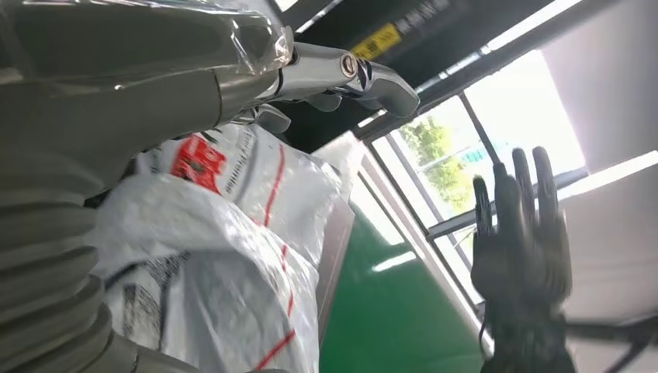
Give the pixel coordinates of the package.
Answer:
(217,256)

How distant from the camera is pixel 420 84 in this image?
40.0 centimetres
